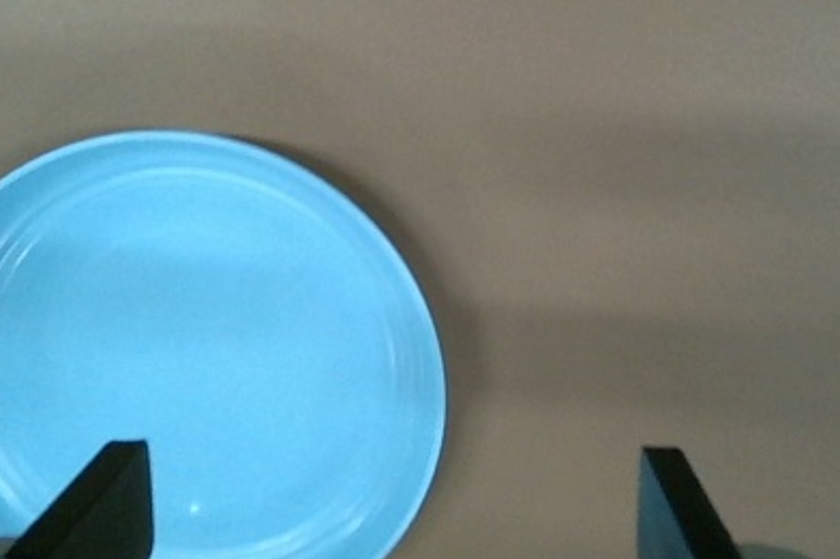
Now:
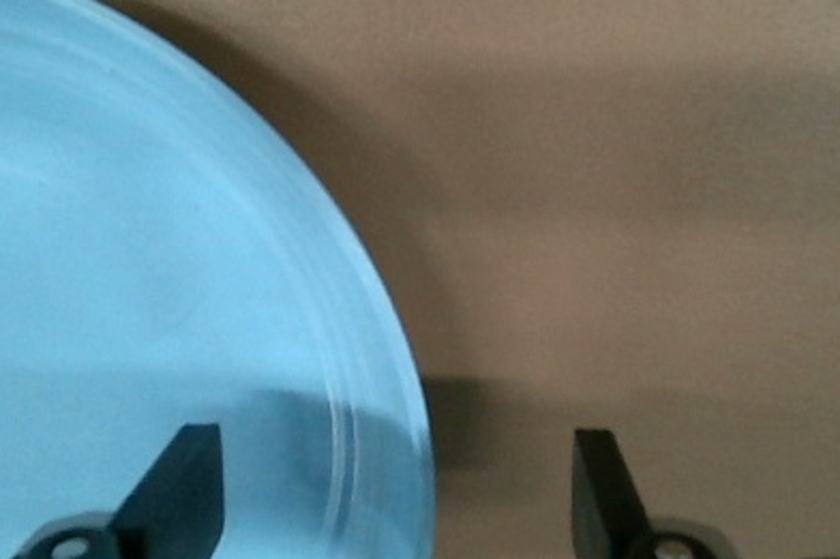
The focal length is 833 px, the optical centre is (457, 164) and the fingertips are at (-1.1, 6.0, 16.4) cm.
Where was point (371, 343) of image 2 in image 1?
[413, 294]
